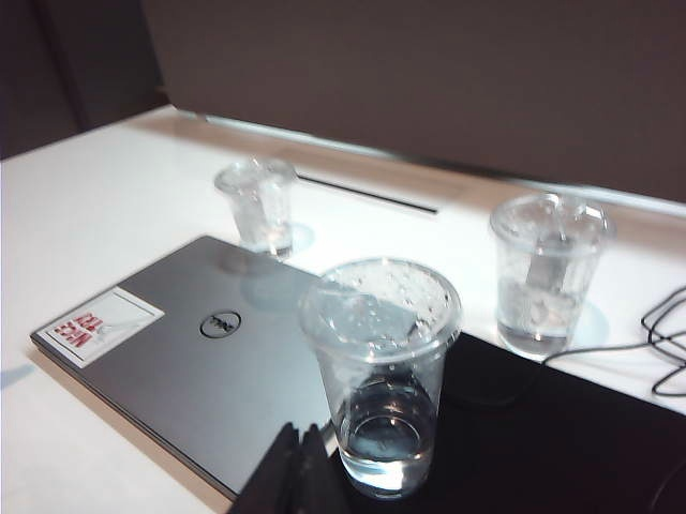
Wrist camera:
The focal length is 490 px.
Q1. In terms of depth, which comes first from the camera: point x=147, y=218 or point x=218, y=413?
A1. point x=218, y=413

Q2. Can you tell me which is farther away, point x=190, y=153 or point x=155, y=389?
A2. point x=190, y=153

Q3. Not the pixel distance, the real one: how far is point x=147, y=218 from point x=190, y=153? Roughly is fine. Spell it out.
A3. twenty-seven centimetres

Q4. Work out how far point x=218, y=413 is from point x=448, y=418. Roughly is fine. Spell it out.
A4. eighteen centimetres

Q5. I need to know which of point x=68, y=123 and point x=50, y=492 is farther from the camera.
A5. point x=68, y=123

Q6. What's the 3D distance point x=155, y=389 to point x=68, y=123? Roughly is fine. Spell it out.
A6. three hundred forty-nine centimetres

Q7. Find the depth of point x=448, y=418. Roughly is fine. Spell it out.
A7. thirty-nine centimetres

